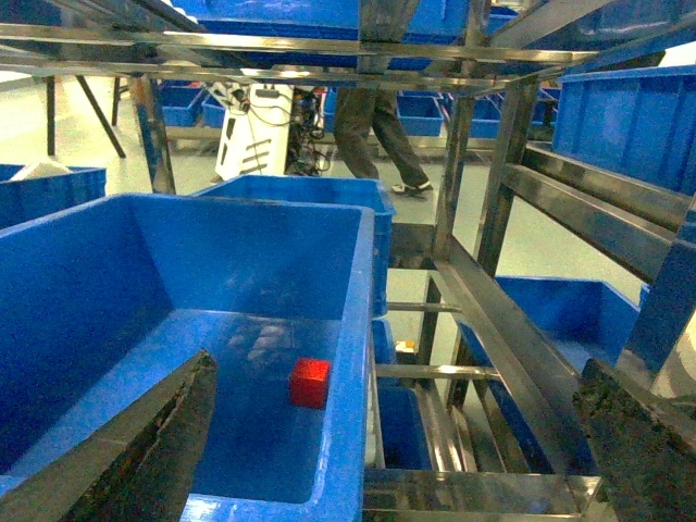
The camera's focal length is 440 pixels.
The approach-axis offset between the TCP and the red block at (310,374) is 10.1 inches.
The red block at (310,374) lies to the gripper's left.
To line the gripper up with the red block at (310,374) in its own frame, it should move 2.4 inches to the left and 9.7 inches down.
